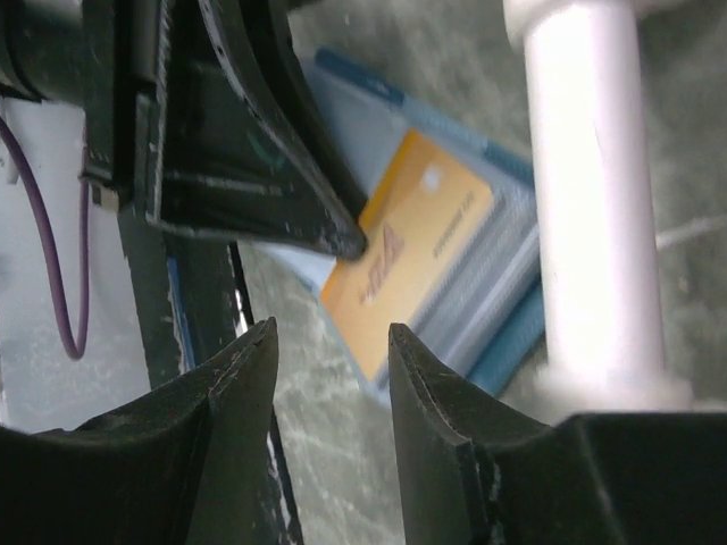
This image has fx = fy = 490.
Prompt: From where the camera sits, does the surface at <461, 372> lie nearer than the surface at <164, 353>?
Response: yes

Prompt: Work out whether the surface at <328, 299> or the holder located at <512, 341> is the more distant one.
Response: the surface at <328, 299>

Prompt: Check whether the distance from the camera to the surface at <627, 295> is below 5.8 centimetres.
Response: no

